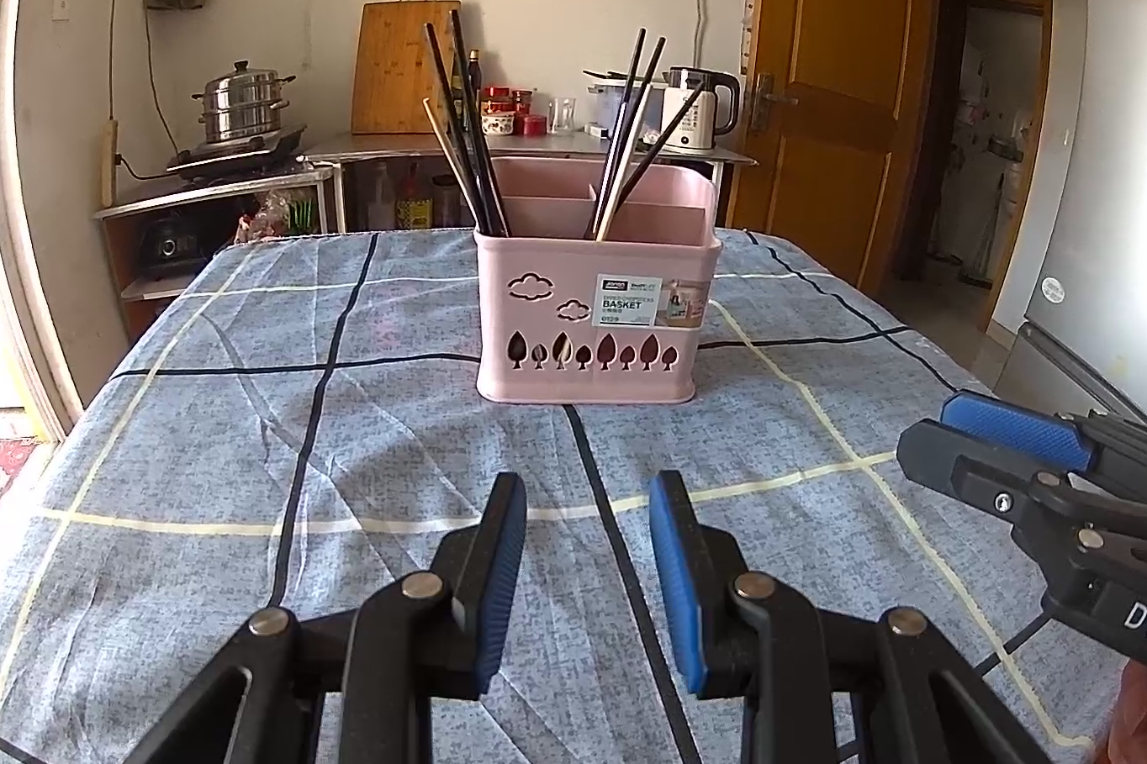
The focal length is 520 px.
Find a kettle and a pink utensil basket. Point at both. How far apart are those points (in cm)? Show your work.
Kettle: at (697, 130), depth ~ 125.6 cm
Pink utensil basket: at (580, 319), depth ~ 31.2 cm
Difference in the image plane ~ 64.3 cm
Depth difference = 125.6 - 31.2 = 94.4 cm
Total distance = sqrt(difference in the image plane**2 + depth difference**2) = sqrt(64.3**2 + 94.4**2) = 114.2 cm
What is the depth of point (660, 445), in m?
0.30
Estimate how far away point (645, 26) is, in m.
1.48
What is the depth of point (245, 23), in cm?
112.6
